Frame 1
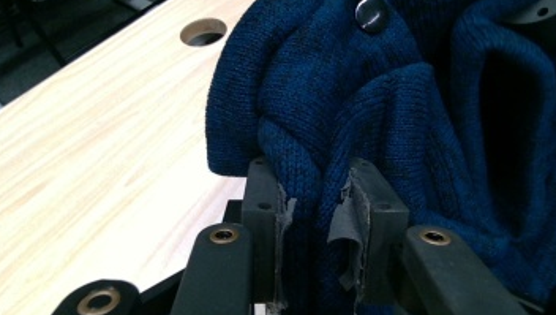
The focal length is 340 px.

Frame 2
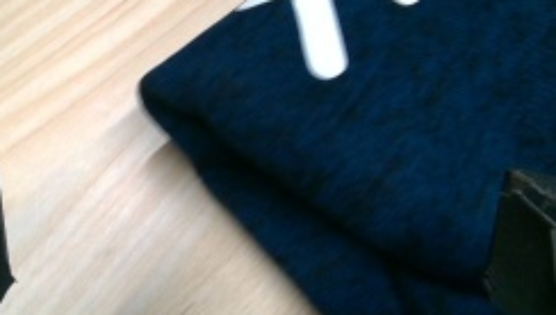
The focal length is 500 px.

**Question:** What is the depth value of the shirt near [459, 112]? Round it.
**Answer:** Approx. 0.14 metres.

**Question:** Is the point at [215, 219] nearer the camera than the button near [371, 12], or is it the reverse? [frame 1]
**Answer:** The button near [371, 12].

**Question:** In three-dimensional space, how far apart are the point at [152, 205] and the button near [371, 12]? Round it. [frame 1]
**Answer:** Approx. 0.19 metres.

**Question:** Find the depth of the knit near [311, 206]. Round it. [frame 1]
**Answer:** Approx. 0.09 metres.

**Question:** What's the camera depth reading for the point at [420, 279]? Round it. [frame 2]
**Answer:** Approx. 0.13 metres.

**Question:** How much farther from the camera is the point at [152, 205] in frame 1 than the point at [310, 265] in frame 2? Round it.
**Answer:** 0.11 metres.

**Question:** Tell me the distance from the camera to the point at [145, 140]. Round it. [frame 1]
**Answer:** Approx. 0.28 metres.

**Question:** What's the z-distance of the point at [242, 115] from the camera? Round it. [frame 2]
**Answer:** Approx. 0.13 metres.

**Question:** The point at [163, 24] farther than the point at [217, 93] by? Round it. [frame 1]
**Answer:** Approx. 0.28 metres.

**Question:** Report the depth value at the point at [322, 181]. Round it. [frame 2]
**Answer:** Approx. 0.13 metres.

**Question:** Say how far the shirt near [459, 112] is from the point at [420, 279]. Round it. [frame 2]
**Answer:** Approx. 0.05 metres.

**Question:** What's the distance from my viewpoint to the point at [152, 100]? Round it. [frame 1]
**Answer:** Approx. 0.31 metres.

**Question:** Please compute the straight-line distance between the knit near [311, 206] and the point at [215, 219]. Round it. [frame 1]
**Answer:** Approx. 0.16 metres.

